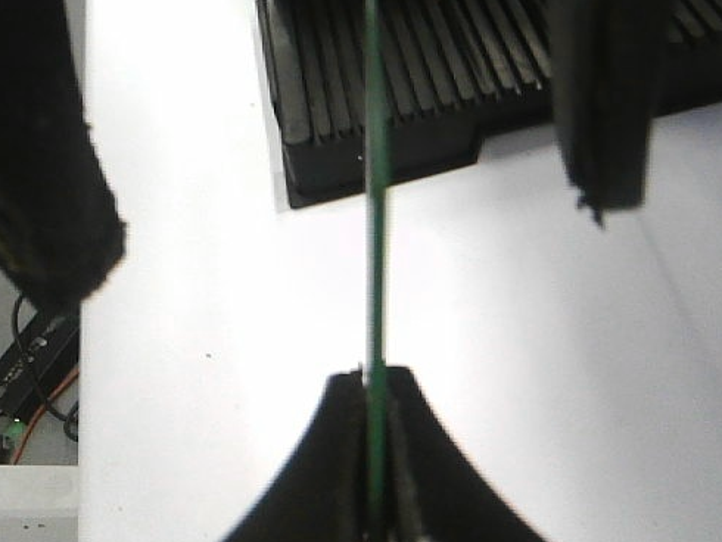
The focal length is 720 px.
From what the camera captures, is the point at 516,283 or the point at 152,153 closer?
the point at 516,283

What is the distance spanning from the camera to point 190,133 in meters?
0.384

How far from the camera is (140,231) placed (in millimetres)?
358

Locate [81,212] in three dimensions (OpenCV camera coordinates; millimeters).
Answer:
(-41, -9, 107)

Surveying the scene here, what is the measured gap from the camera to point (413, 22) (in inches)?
13.91

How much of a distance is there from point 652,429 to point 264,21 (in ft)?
0.890

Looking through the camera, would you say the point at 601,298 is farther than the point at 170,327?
No

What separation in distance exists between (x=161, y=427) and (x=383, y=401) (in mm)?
228

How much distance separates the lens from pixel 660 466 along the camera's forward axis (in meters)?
0.270

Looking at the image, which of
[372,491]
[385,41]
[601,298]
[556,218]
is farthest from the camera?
[385,41]

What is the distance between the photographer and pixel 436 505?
0.254ft

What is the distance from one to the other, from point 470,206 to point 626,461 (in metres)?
0.126

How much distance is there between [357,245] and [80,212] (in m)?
0.231

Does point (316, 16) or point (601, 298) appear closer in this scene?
point (601, 298)

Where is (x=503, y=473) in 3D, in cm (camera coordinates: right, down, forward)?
(5.3, 7.5, 27.7)

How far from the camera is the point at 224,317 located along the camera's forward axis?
328 millimetres

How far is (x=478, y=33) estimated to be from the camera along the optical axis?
1.117 ft

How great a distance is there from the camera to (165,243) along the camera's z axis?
0.352m

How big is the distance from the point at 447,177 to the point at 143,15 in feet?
0.744

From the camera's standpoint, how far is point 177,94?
1.310ft

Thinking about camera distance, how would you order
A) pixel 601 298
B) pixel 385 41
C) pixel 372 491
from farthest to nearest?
pixel 385 41, pixel 601 298, pixel 372 491

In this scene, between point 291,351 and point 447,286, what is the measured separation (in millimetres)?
73

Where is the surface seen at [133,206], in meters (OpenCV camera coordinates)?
(-0.115, -0.033, 0.367)
